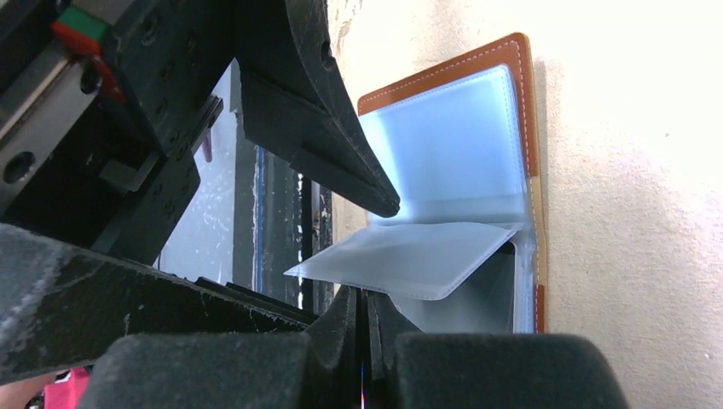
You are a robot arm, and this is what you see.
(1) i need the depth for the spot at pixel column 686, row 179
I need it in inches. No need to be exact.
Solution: approximately 5 in
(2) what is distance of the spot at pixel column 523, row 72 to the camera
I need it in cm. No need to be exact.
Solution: approximately 15 cm
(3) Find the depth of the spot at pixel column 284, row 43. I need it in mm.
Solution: approximately 100 mm
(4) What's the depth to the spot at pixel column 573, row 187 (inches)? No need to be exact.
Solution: approximately 6 in
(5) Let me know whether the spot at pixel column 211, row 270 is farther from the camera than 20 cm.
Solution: yes
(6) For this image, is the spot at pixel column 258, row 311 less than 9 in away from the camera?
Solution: yes
